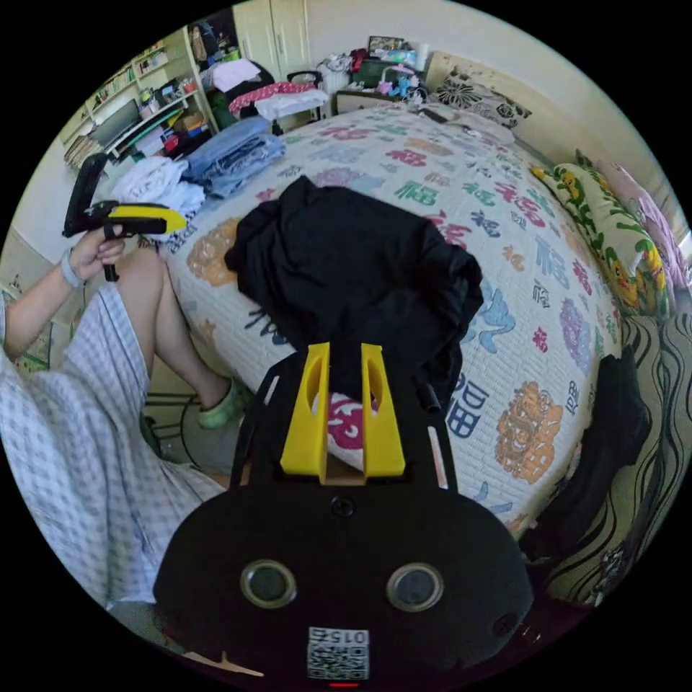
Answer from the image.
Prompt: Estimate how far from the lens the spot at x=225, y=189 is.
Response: It's 0.390 metres away.

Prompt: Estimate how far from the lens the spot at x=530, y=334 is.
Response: It's 0.307 metres away.

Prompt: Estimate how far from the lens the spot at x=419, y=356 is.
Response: It's 0.287 metres away.

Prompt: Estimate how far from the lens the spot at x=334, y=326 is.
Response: It's 0.290 metres away.

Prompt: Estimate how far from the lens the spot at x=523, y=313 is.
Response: It's 0.317 metres away.

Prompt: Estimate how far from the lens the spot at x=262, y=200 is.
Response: It's 0.393 metres away.

